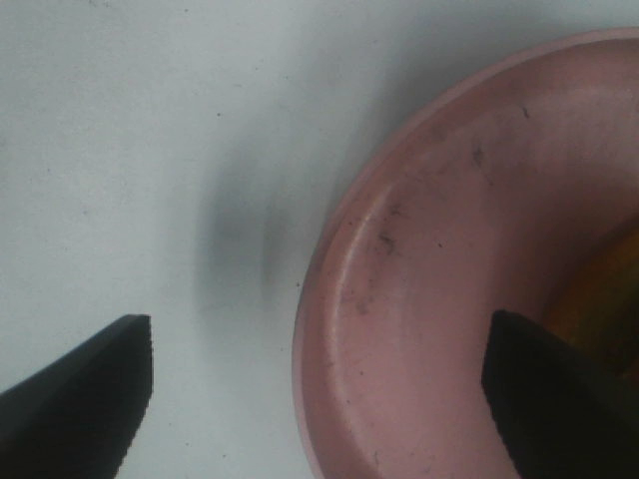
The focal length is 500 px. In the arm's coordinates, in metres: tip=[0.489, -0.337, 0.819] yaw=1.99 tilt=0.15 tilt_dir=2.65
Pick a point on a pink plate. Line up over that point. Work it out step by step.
Pink plate: pixel (419, 299)
Spot straight below the gripper: (296, 262)
Error right in the image ≈ 0.042 m
Error up in the image ≈ -0.011 m
Image right, in the arm's axes = (cos(yaw), sin(yaw)) = (cos(1.99), sin(1.99)) = (-0.407, 0.913)
Image up, in the arm's axes = (-sin(yaw), cos(yaw)) = (-0.913, -0.407)
Move = error right × image right + error up × image up = 0.042 × (-0.407, 0.913) + (-0.011) × (-0.913, -0.407) = (-0.007, 0.043) m
Goal = tip + move = (0.489, -0.337) + (-0.007, 0.043) = (0.482, -0.294) m
Length of the move = √((-0.007)² + 0.043²) = 0.044 m
Lined up before the move (within 0.02 m)? 0.044 ≥ 0.02, so no
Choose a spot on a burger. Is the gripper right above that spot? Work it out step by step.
Burger: pixel (603, 279)
Spot straight below the gripper: (296, 262)
Error right in the image ≈ 0.097 m
Error up in the image ≈ 0.001 m
Image right, in the arm's axes = (cos(yaw), sin(yaw)) = (cos(1.99), sin(1.99)) = (-0.407, 0.913)
Image up, in the arm's axes = (-sin(yaw), cos(yaw)) = (-0.913, -0.407)
Move = error right × image right + error up × image up = 0.097 × (-0.407, 0.913) + 0.001 × (-0.913, -0.407) = (-0.040, 0.088) m
Goal = tip + move = (0.489, -0.337) + (-0.040, 0.088) = (0.449, -0.249) m
Length of the move = √((-0.040)² + 0.088²) = 0.097 m
Lined up (within 0.02 m)? 0.097 ≥ 0.02, so no
